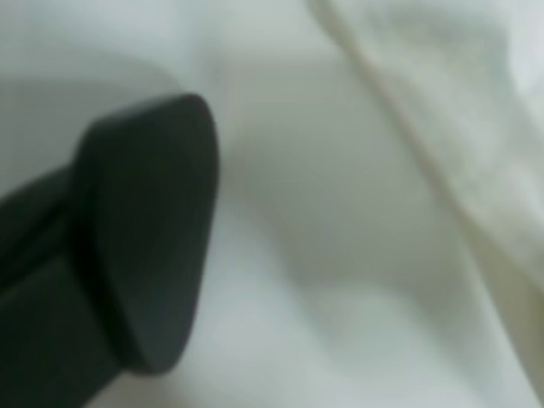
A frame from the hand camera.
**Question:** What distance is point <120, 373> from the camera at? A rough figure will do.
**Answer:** 11 centimetres

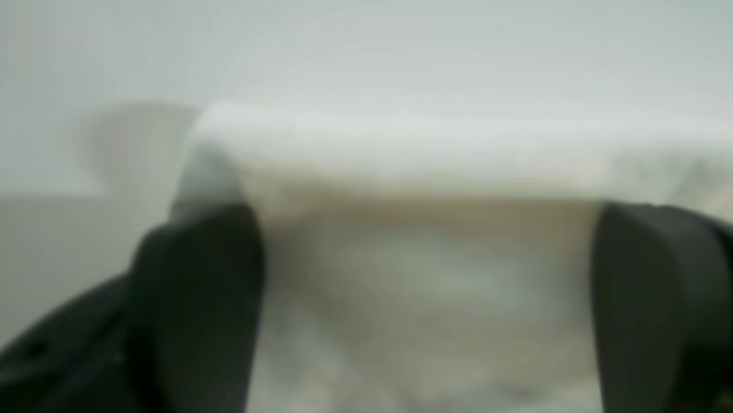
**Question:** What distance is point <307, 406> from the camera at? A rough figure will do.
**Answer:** 13 centimetres

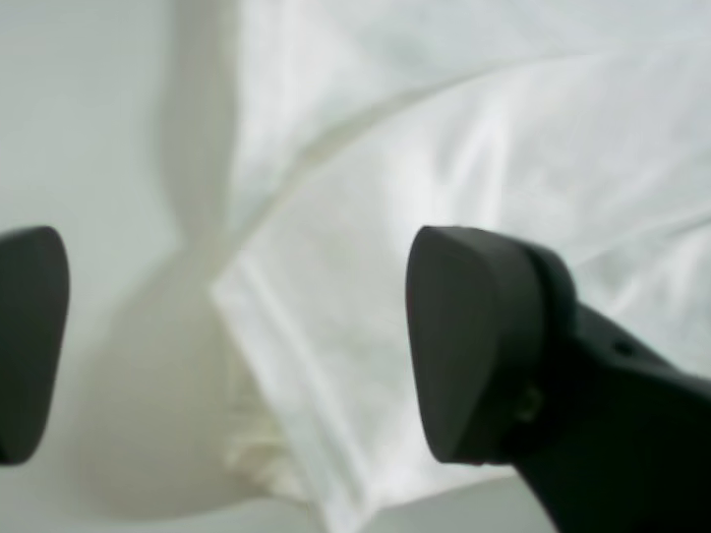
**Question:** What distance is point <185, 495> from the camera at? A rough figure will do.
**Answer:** 19 centimetres

